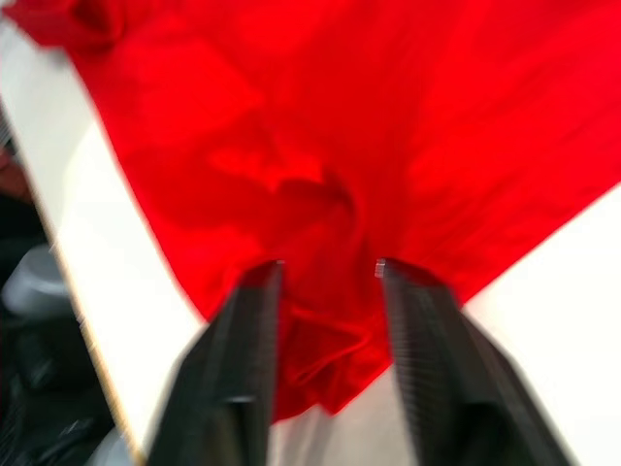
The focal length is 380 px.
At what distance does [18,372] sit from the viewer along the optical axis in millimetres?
298

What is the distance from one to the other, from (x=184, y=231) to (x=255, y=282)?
3.36 inches

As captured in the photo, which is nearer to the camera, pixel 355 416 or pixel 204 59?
pixel 355 416

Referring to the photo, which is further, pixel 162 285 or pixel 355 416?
pixel 162 285

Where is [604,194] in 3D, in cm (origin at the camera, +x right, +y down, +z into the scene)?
(8.2, -1.0, 10.3)

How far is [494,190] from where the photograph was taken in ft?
0.362

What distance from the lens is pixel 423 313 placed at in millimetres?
71

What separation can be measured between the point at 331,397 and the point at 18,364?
31.8 centimetres

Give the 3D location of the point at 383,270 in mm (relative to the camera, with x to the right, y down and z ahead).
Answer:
(18, 9, 90)

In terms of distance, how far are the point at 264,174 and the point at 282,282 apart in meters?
0.071

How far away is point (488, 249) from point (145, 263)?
0.432 feet

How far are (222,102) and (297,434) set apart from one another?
0.147 m

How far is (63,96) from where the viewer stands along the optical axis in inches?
9.31

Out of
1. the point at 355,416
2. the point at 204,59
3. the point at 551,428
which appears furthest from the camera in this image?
the point at 204,59

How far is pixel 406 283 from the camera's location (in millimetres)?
80

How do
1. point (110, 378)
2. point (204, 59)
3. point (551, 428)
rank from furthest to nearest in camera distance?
point (204, 59)
point (110, 378)
point (551, 428)

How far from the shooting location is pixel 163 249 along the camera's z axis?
6.23 inches

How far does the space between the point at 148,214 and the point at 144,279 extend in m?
0.031

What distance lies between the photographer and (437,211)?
0.111 meters

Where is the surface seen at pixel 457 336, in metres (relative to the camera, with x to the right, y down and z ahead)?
(0.026, 0.018, 0.066)

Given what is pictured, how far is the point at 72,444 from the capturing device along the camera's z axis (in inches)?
11.04

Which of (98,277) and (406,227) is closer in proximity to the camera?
(406,227)

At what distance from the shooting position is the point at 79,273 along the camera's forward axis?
0.174 metres
